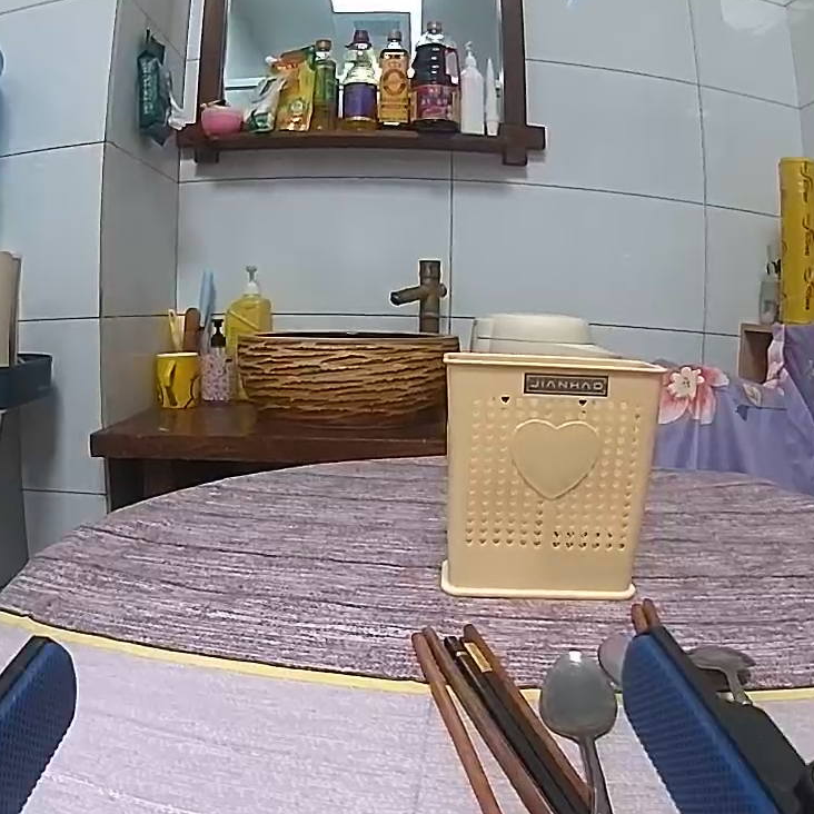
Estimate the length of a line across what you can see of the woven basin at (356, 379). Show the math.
True size ≈ 14.0 cm
Opposite edges: (348, 333), (348, 424)
Size in the image = 424 - 333 = 91 px
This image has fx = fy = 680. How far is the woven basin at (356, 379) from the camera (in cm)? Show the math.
Depth = focal length × true size / size in the image = 680 × 14.0 / 91 = 104.6 cm
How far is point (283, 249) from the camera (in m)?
1.417
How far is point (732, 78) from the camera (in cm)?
127.0
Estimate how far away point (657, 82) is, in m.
1.291
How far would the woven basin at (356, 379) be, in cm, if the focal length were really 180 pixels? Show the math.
Depth = focal length × true size / size in the image = 180 × 14.0 / 91 = 27.7 cm
